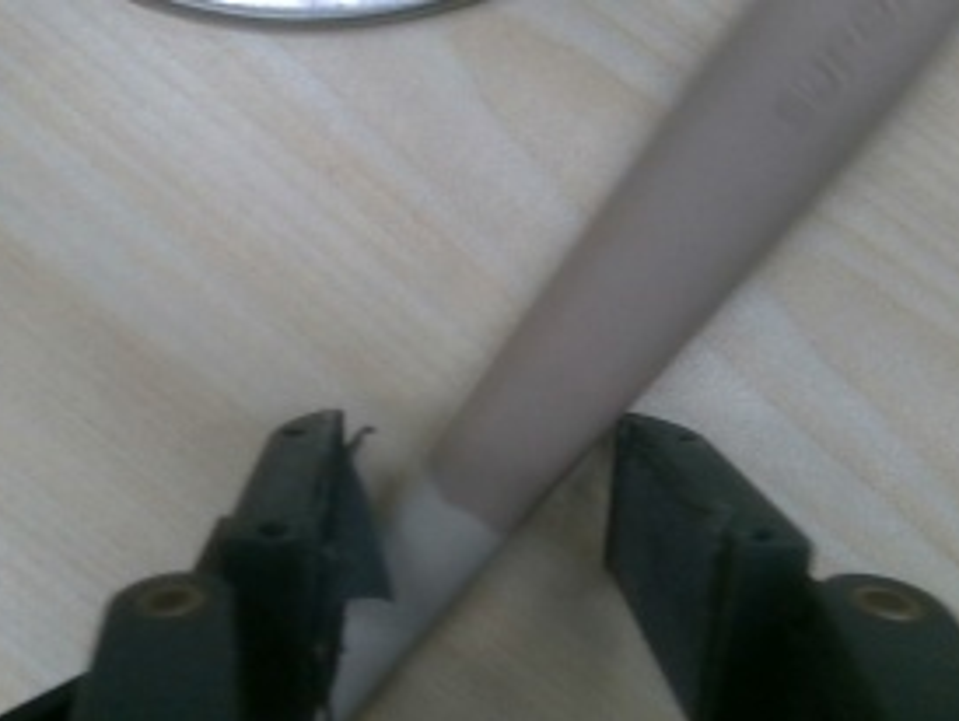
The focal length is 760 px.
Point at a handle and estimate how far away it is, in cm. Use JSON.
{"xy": [698, 229], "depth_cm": 10.6}
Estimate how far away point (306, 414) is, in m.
0.117
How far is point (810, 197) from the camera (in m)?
0.111
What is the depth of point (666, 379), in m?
0.116
